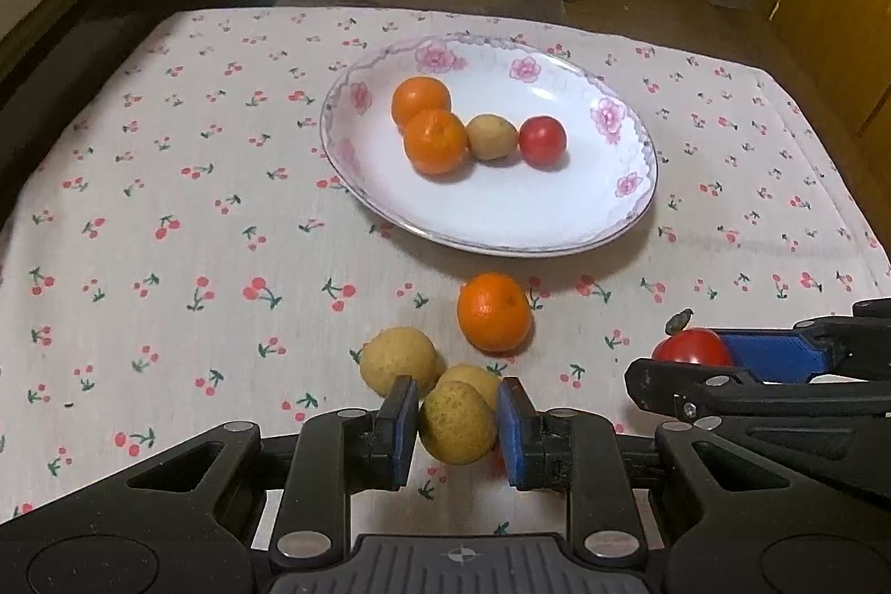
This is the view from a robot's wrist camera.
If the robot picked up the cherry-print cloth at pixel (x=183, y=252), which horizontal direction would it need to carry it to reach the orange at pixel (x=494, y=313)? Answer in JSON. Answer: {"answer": "right"}
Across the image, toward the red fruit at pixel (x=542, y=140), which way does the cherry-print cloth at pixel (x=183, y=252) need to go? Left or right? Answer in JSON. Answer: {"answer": "right"}
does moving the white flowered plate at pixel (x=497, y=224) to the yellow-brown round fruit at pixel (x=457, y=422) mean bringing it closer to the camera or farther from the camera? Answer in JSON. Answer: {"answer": "closer"}
